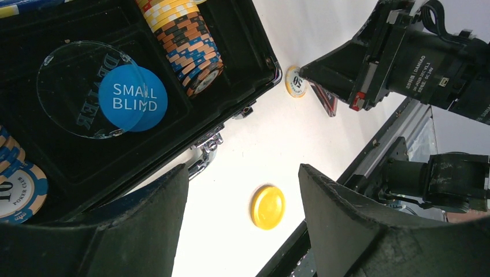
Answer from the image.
[INFO] lens-to-blue SMALL BLIND button @ <134, 99> distance: 18.1 cm
[INFO] the surface at <190, 185> farther than the surface at <153, 189> by: 12.7 cm
[INFO] the surface at <386, 83> vs the surface at <478, 49> farther: The surface at <386, 83>
[INFO] distant one of the surface at <450, 169>, the surface at <256, 111>: The surface at <450, 169>
[INFO] the surface at <288, 75> z distance from camera: 30.5 cm
[INFO] real distance the blue SMALL BLIND button @ <134, 99> to the surface at <450, 169>: 43.9 cm
